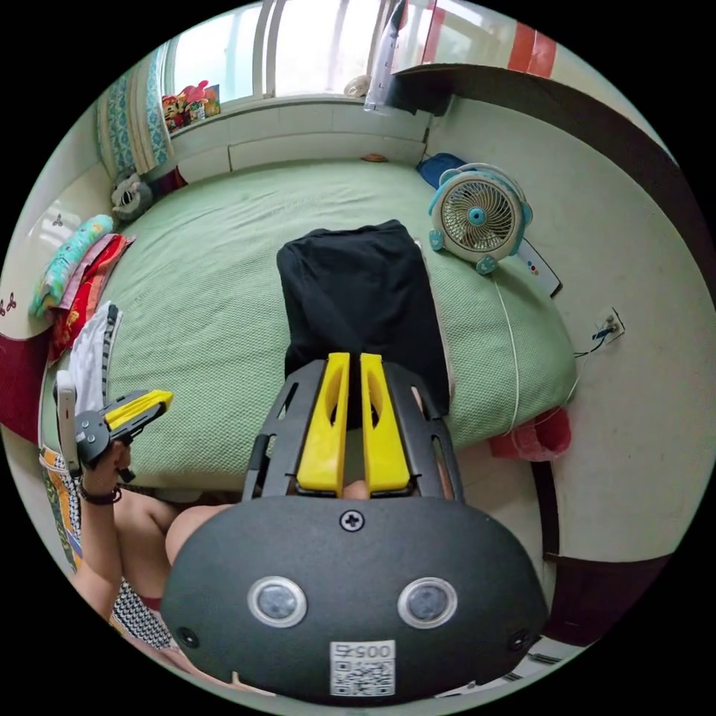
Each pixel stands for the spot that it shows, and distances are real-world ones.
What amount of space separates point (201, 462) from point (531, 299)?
3.139ft

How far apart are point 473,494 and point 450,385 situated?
29.40 inches

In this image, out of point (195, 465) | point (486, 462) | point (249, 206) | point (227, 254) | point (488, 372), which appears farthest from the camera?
point (486, 462)

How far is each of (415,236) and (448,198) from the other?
165mm

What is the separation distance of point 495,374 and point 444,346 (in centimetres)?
17.7

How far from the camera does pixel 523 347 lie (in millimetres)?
443

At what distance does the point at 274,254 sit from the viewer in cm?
49.1

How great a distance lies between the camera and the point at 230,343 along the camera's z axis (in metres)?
0.382

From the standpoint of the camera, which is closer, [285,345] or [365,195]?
[285,345]

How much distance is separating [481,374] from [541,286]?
0.553m

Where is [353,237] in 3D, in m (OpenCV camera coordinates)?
(-0.014, -0.246, 0.367)

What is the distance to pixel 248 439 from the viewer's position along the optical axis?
0.315m

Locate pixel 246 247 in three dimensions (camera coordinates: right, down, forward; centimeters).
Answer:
(-33.2, -33.6, 49.9)

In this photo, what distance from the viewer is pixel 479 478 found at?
756mm

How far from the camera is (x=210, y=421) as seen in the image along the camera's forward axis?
0.315m

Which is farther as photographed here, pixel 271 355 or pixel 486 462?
pixel 486 462

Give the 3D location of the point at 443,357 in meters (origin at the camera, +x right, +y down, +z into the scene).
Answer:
(0.135, -0.009, 0.327)

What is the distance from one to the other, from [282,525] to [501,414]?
1.609 feet

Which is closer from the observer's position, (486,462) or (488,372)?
(488,372)

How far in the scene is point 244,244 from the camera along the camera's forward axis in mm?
504

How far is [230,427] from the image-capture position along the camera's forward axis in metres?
0.317

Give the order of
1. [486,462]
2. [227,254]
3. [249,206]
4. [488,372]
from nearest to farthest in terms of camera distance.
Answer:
[488,372] < [227,254] < [249,206] < [486,462]

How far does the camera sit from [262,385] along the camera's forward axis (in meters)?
0.354
